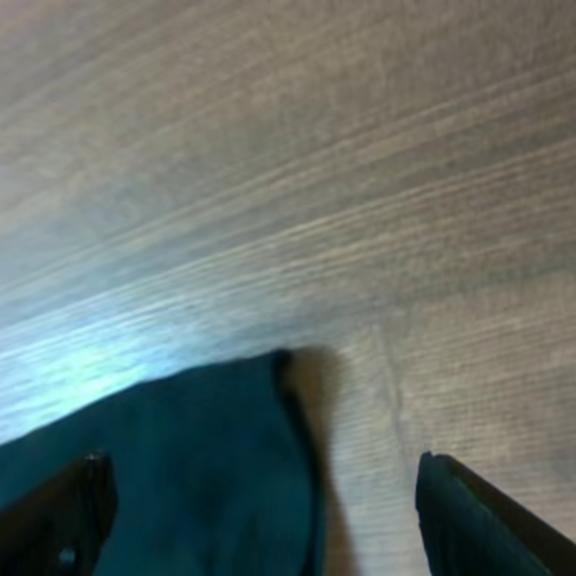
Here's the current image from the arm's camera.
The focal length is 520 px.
(1) Approach-axis distance from fingertips to the black fabric at [200, 432], please. I need it in centimeters. Roughly is fine.
Solution: 9 centimetres.
(2) Does the black fabric at [200, 432] appear on the right-hand side relative to the gripper? Return a boolean.
Solution: False
